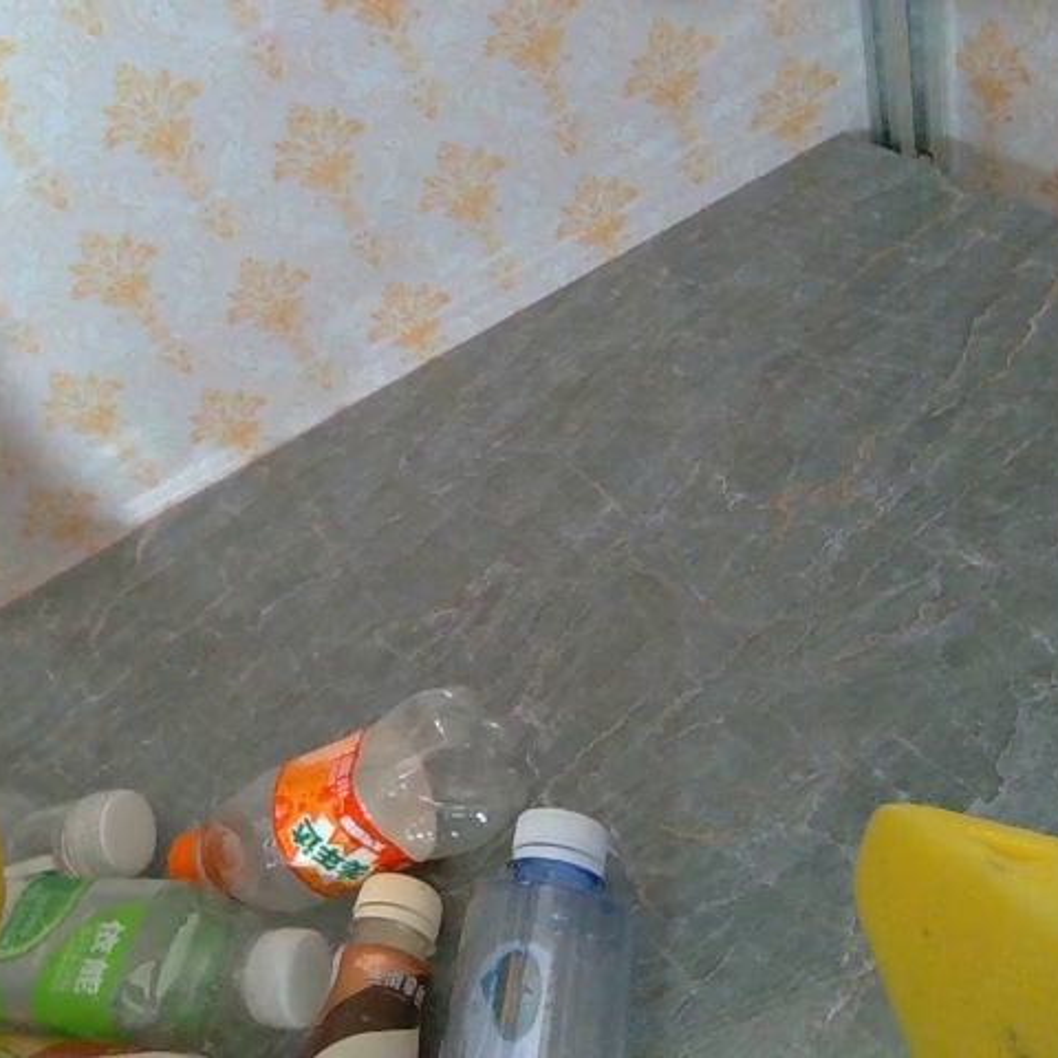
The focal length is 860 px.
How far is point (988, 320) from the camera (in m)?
0.411
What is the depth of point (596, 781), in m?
0.343
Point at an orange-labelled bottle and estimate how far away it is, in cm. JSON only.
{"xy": [373, 805], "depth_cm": 31.5}
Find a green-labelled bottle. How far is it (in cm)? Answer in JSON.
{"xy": [120, 970], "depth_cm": 31.2}
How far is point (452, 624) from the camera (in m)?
0.432
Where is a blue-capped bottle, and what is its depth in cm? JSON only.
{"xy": [538, 946], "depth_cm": 27.1}
